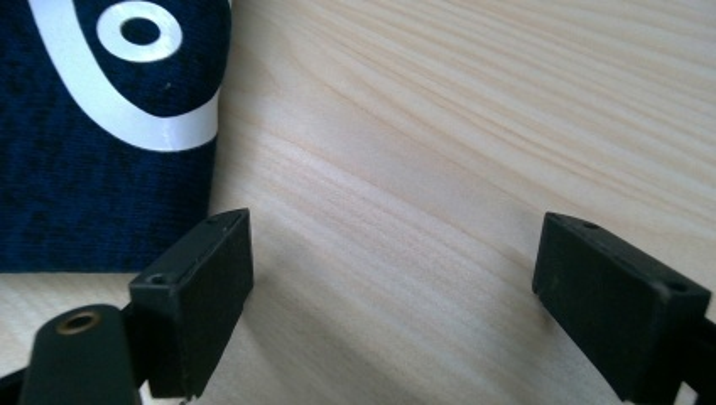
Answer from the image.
Input: At what distance from the camera does the pale wood bench located at (473, 127) appear?
Options: 12.7 cm | 19.4 cm
Output: 12.7 cm
Input: how far between pixel (174, 178) and the pale wood bench located at (473, 127)
Options: 14.9 cm | 6.5 cm | 9.8 cm
Output: 9.8 cm
Input: What distance is there between pixel (537, 373) and pixel (311, 41)?
Options: 24.4 cm | 13.7 cm | 7.7 cm | 4.3 cm
Output: 13.7 cm
